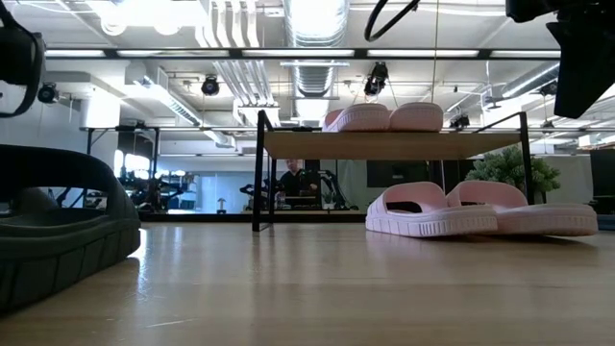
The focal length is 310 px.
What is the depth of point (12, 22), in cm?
26.2
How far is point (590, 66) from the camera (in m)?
0.252
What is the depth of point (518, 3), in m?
0.293
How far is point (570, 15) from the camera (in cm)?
24.3
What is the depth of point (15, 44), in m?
0.225
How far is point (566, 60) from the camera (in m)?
0.261
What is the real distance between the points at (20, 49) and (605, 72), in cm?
44.3
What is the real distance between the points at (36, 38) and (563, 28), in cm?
41.9
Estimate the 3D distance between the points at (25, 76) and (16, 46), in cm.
2.2
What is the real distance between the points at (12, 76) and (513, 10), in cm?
42.7
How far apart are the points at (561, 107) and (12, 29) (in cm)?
47.6
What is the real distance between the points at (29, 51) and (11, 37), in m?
0.016
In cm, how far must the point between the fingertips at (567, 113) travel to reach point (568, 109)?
2.5
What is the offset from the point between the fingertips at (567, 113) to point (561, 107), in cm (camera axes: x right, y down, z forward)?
-1.9, -0.3, -1.7
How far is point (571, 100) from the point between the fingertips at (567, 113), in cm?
2.9
